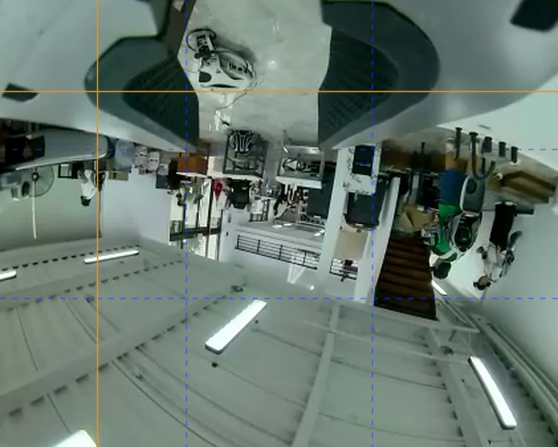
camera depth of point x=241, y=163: 3.93 metres
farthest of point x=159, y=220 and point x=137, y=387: Point x=159, y=220
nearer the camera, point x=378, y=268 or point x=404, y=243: Point x=378, y=268
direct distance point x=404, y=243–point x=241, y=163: 4.21 metres
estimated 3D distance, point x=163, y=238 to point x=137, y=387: 5.04 metres
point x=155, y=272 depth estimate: 3.58 metres
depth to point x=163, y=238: 5.50 metres
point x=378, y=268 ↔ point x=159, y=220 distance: 5.80 metres
